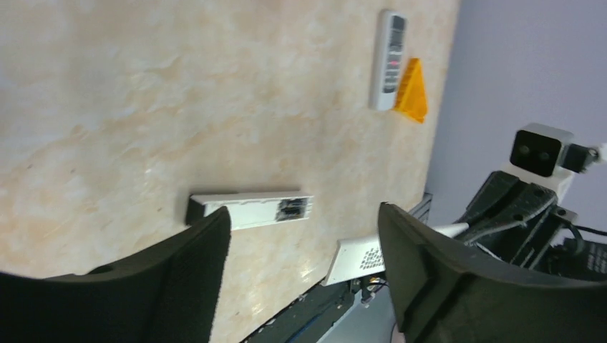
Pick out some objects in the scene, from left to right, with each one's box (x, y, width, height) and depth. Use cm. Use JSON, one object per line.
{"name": "white rectangular box", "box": [186, 192, 127, 39], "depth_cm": 28.2}
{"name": "white remote control", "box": [369, 9, 38, 102], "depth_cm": 41.4}
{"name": "orange plastic triangle", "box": [394, 58, 34, 66], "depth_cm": 53.5}

